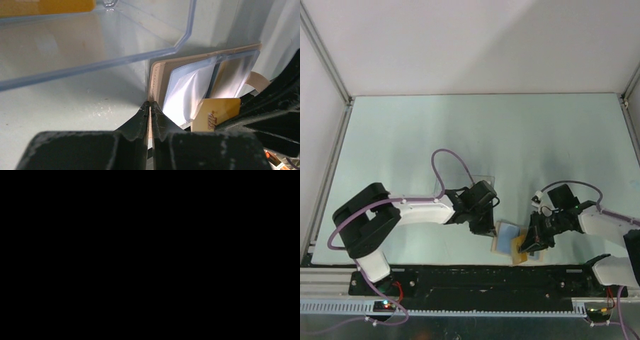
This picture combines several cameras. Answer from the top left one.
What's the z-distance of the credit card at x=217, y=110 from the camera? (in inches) about 6.9 inches
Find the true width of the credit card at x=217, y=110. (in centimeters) about 4.6 centimeters
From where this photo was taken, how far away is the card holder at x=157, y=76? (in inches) about 5.3 inches
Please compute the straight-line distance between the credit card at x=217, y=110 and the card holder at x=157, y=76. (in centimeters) about 9.0 centimeters
